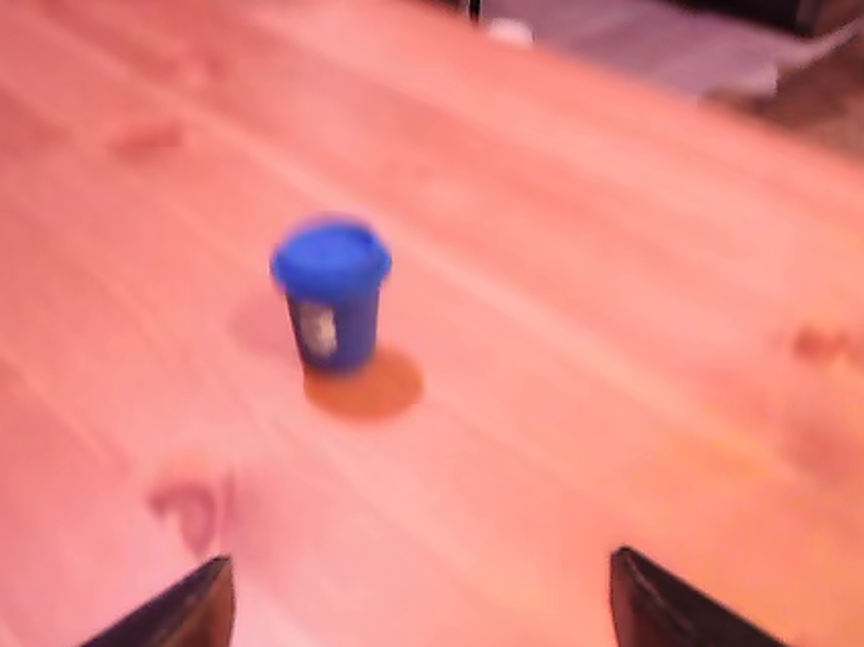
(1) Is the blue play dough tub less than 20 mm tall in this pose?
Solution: no
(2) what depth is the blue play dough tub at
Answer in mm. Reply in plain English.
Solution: I'd say 260 mm.
